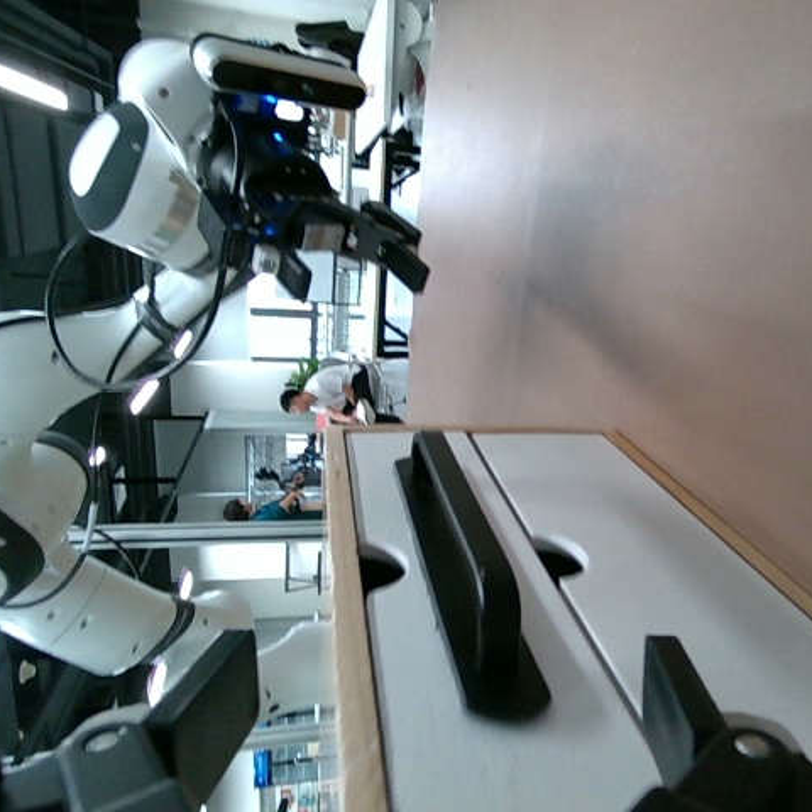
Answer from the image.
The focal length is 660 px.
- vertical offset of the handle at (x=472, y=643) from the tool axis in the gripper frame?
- It's 2.6 cm down in the gripper's frame.
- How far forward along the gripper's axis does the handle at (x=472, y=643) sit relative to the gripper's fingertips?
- The handle at (x=472, y=643) is 5.4 cm ahead.
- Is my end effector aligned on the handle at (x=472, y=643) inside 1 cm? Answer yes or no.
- no
